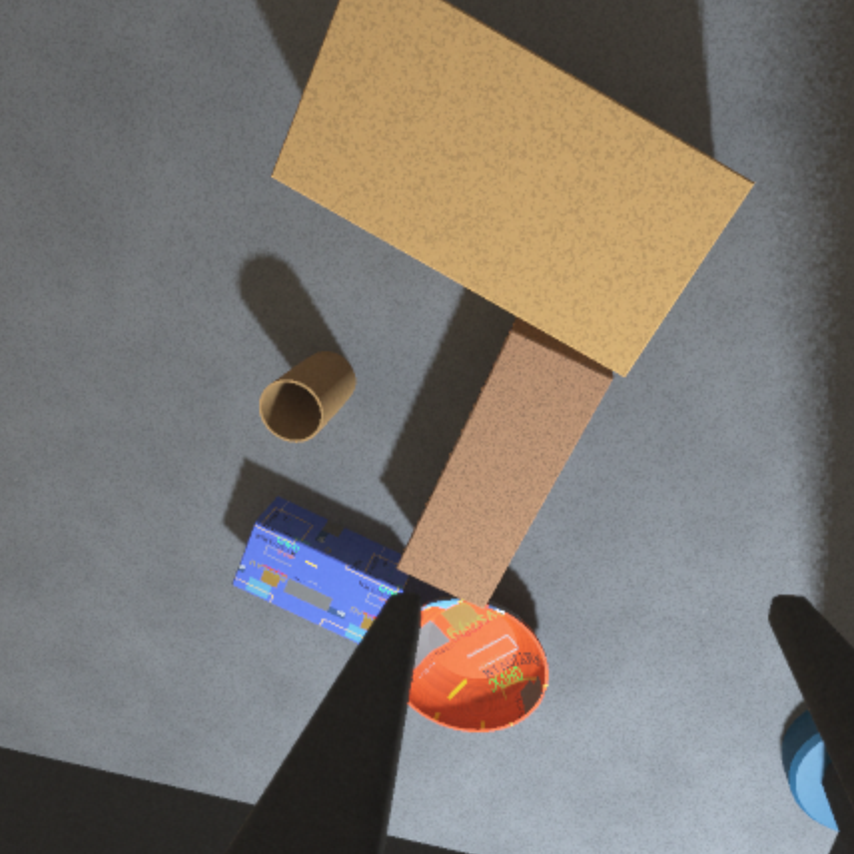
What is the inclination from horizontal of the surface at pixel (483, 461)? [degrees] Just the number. 0
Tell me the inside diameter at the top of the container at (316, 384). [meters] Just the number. 0.030
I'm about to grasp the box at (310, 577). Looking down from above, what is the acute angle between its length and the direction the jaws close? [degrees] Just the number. 25
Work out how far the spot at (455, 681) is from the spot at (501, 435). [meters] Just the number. 0.188
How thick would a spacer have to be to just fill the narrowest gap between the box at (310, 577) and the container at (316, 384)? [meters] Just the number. 0.068
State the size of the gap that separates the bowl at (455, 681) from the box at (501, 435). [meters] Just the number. 0.007
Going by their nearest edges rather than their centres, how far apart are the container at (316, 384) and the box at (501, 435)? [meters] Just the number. 0.061
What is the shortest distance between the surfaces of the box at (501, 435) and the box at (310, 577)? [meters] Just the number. 0.019
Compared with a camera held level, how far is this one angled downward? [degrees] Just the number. 63
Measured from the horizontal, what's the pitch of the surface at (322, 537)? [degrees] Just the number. 90
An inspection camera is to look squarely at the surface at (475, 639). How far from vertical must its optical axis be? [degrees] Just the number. 0
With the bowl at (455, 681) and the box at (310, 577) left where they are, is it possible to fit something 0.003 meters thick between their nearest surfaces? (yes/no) yes
